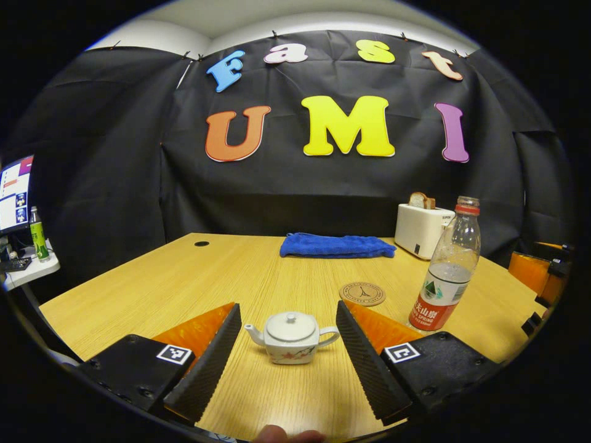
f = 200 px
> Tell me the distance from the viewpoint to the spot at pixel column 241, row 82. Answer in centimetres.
67.7 centimetres
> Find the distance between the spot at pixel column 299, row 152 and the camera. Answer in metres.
0.655 metres
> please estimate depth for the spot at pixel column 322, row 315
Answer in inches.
10.5 inches
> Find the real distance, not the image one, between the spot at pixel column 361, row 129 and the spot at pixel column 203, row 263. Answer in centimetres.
69.6 centimetres
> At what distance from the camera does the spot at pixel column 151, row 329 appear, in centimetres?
18.8 centimetres
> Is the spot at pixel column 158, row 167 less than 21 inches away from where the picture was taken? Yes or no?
no
